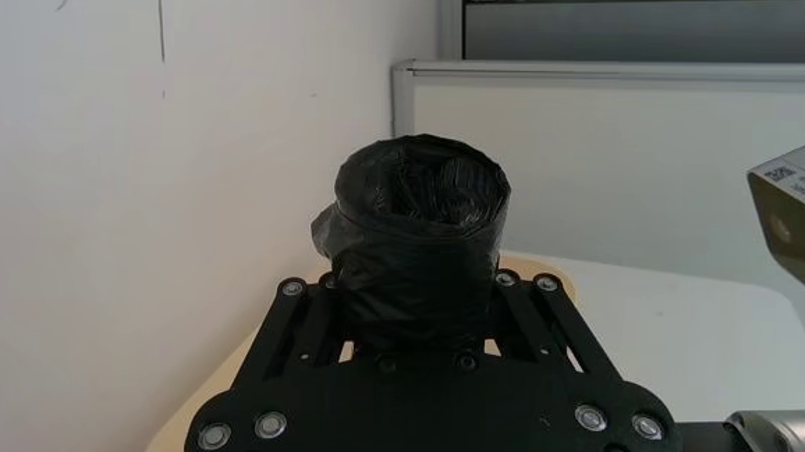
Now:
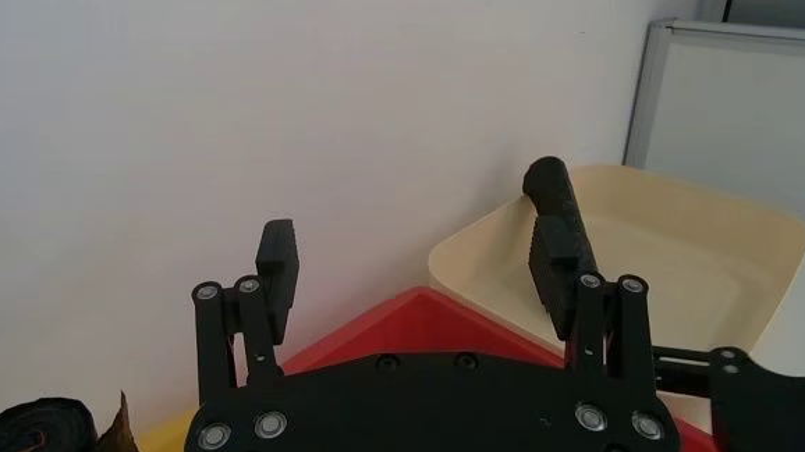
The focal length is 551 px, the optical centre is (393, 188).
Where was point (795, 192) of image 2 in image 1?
[554, 214]
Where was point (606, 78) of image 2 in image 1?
[355, 134]
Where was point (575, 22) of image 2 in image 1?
[302, 86]
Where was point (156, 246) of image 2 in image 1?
out of view
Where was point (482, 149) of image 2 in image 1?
[209, 265]
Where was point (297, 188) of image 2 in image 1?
out of view
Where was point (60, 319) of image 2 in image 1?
out of view
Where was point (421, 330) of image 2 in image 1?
out of view
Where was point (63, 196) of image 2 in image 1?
out of view
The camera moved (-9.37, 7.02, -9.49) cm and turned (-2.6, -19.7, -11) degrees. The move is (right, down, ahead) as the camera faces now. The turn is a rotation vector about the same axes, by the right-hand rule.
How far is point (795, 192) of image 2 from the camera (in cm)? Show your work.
Match in image 1: (554, 214)
Lens distortion: small
Corrected for the turn = (554, 214) rotated by (2.6, 19.7, 11) degrees = (783, 248)
Parallax in y = 248 − 192 = 56 px
Pixels from centre = 248 − 188 = 60 px
Depth = (focal length × move down − pixels from centre × move ahead) ÷ parallax = (551 × 7.02 − 60 × (-9.49)) ÷ 56 = (3868.02 − (-569.4)) ÷ 56 = 4437.42 ÷ 56 = 79.2 cm
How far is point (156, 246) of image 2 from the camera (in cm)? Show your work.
Match in image 1: out of view, so can't triangulate
Depth ≈ 32.9 cm
